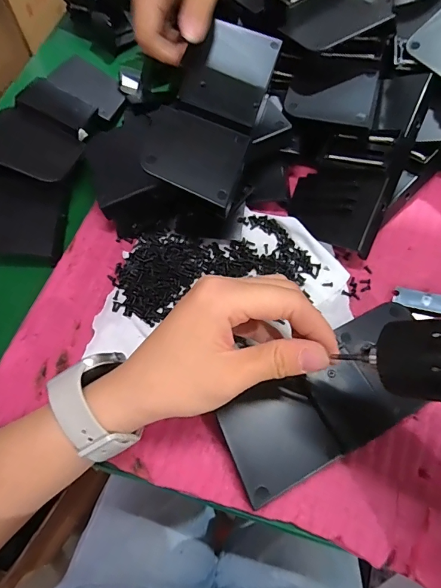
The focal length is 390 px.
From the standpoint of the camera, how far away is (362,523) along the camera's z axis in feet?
0.815

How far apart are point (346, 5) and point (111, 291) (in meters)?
0.322

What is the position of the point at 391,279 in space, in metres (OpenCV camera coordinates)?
(0.138, -0.011, 0.316)

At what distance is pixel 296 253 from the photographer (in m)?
0.322

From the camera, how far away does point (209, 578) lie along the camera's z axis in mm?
459

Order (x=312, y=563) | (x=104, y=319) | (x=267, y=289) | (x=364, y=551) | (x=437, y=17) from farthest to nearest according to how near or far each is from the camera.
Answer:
1. (x=312, y=563)
2. (x=437, y=17)
3. (x=104, y=319)
4. (x=364, y=551)
5. (x=267, y=289)

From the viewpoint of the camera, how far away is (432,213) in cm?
34.2

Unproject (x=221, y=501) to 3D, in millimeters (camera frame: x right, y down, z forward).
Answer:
(1, 135, 254)

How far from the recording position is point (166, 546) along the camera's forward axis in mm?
440

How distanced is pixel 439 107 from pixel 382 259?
0.505 feet

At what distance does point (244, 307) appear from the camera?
20.2 centimetres

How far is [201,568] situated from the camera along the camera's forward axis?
18.05 inches

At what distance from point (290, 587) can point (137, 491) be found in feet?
0.641

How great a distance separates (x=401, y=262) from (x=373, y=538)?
0.203m

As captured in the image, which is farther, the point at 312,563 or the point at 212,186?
the point at 312,563

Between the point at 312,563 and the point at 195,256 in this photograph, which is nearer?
the point at 195,256

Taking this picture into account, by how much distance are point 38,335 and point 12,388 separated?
41mm

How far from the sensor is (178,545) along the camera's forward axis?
1.464 feet

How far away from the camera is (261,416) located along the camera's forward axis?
0.282 metres

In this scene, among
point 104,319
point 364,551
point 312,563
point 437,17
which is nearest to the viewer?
point 364,551

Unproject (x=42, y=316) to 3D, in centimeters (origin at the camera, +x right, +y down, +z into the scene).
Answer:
(-13.9, 1.7, 30.5)

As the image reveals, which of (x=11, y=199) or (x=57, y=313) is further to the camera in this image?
(x=11, y=199)

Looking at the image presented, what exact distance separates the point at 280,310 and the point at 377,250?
0.166 m
